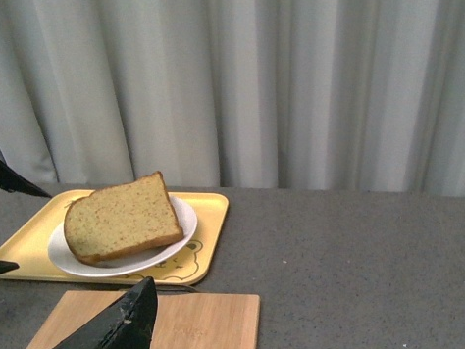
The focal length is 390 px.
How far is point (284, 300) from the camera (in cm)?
48.4
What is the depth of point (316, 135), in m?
0.693
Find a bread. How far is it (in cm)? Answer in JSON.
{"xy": [123, 220], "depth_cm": 53.2}
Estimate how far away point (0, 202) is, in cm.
69.2
